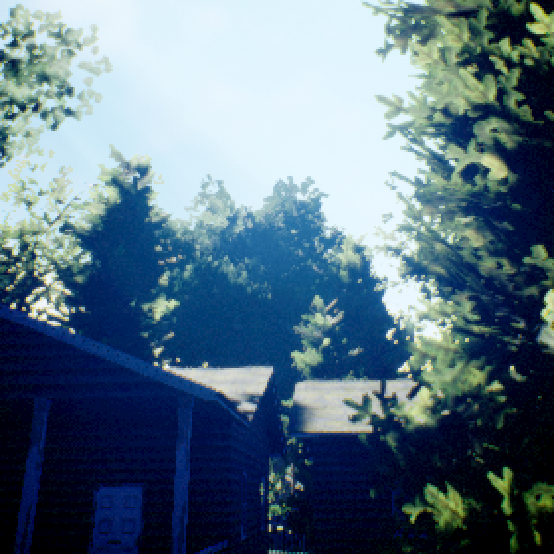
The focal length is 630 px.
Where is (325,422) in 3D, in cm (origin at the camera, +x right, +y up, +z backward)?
(132, -387, -1812)

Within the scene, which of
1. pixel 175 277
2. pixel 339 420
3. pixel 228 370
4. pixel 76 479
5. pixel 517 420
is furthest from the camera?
pixel 175 277

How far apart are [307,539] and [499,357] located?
3685 cm

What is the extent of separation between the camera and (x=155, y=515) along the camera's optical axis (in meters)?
15.4

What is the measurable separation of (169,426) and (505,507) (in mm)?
11366

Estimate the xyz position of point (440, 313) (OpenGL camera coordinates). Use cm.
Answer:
(187, -39, -742)

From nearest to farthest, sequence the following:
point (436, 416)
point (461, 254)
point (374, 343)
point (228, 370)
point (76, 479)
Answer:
point (436, 416) < point (461, 254) < point (76, 479) < point (228, 370) < point (374, 343)

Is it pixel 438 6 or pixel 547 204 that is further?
pixel 438 6

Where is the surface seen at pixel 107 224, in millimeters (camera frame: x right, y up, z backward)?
(-11167, 3574, -41568)

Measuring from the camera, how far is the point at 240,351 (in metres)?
58.3

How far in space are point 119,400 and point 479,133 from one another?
7.75m

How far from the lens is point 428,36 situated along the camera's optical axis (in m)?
9.36

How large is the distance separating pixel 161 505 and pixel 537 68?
41.4 ft

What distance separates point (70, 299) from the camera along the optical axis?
40782mm

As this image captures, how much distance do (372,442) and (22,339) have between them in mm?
6928

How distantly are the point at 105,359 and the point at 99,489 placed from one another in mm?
6077

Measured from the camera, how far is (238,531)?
54.1ft

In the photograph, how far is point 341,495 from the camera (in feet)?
59.2

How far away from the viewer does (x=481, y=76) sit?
24.7 ft

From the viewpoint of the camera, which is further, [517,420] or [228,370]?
[228,370]

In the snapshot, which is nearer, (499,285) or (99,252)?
(499,285)

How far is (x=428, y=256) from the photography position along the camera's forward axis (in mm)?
8559

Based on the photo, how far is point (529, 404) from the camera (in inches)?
277
